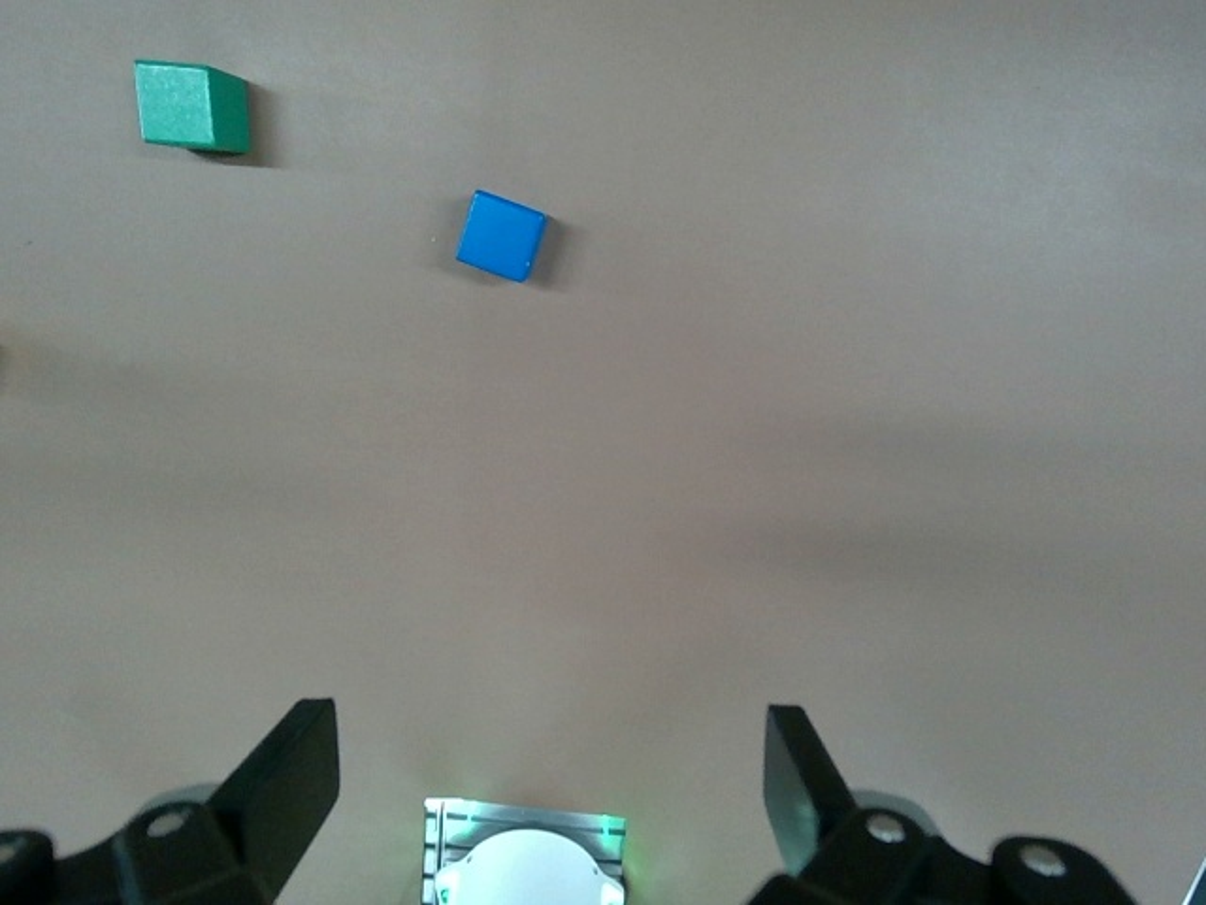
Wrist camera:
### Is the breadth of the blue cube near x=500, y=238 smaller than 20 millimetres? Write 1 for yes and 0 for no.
0

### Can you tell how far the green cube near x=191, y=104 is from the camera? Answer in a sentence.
I'd say 473 millimetres.

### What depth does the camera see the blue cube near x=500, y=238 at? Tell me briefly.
Roughly 498 millimetres.

